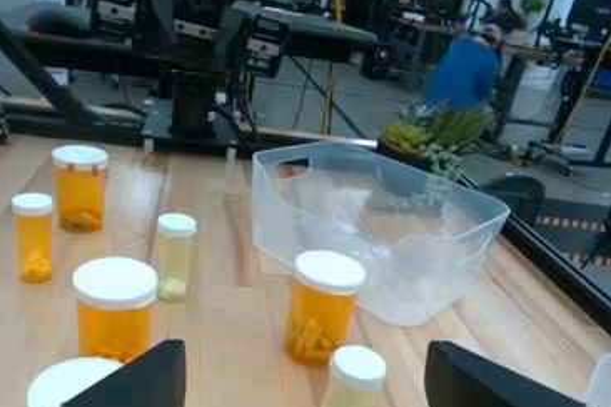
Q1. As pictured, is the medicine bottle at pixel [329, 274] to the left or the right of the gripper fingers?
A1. Right.

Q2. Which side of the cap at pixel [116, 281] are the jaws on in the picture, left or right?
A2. Right.

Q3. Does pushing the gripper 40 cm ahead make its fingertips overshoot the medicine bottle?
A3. Yes.

